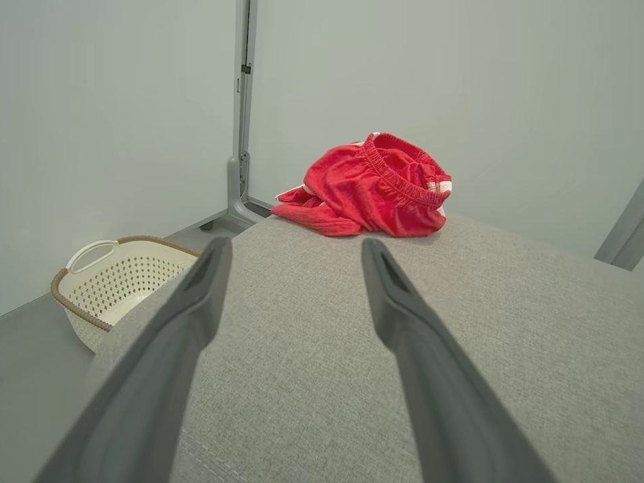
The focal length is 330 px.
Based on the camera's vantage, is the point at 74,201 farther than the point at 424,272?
Yes

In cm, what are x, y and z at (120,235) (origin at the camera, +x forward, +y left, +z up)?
(71.8, 46.9, 1.4)

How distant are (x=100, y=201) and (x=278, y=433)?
64.8 cm

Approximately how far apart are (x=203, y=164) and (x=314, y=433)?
802 millimetres

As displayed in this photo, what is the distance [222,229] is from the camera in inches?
41.71

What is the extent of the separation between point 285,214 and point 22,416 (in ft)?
1.828

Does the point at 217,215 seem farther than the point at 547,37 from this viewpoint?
Yes

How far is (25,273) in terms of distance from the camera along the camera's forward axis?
559 millimetres

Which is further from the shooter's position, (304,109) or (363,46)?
(304,109)

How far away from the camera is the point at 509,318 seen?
327 millimetres

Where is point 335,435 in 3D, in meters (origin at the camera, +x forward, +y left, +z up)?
(0.223, -0.009, -0.129)

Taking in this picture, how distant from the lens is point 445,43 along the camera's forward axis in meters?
0.714

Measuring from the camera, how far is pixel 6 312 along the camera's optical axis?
55.1 centimetres

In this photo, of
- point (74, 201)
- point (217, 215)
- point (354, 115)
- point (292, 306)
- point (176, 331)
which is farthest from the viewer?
point (217, 215)

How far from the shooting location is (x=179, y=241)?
0.926 m

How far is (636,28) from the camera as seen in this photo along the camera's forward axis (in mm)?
581

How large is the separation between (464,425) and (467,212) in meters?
0.848

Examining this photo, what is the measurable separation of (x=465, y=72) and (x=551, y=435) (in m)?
0.711

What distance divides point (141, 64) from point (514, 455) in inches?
31.19

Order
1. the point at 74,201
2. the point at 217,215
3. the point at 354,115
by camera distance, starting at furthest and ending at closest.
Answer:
the point at 217,215
the point at 354,115
the point at 74,201

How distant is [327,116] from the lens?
89.6 centimetres

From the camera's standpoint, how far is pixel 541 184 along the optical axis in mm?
744

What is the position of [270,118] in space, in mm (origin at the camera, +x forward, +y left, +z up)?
(976, 154, 380)
